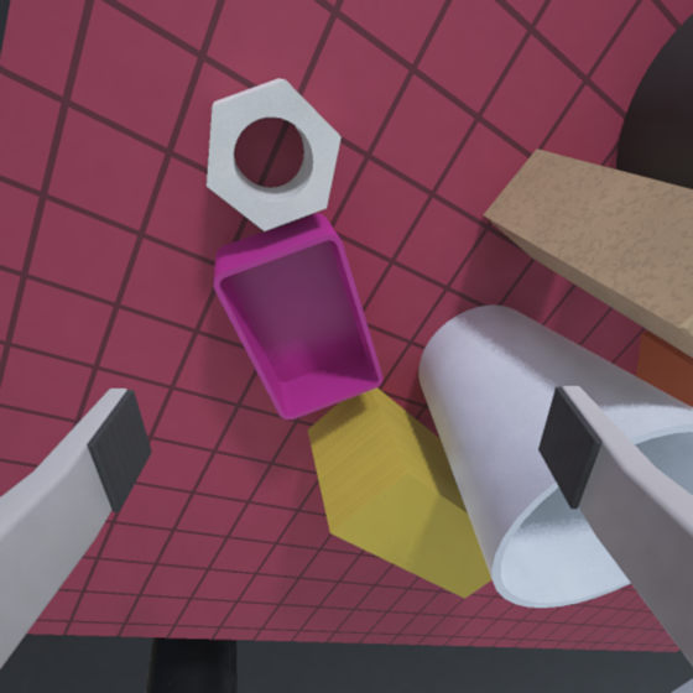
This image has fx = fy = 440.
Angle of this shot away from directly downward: 35 deg
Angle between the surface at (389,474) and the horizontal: 90 deg
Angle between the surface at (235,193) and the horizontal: 0 deg
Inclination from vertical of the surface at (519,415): 8 deg
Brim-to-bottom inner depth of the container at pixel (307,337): 2.4cm
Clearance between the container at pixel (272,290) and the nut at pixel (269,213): 0.6cm
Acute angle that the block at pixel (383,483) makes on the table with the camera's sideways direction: 48 deg
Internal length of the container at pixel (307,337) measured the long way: 6.7cm
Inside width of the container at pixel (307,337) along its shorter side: 4.2cm
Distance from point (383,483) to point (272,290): 8.9cm
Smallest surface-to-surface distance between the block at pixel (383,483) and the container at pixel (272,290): 1.5cm
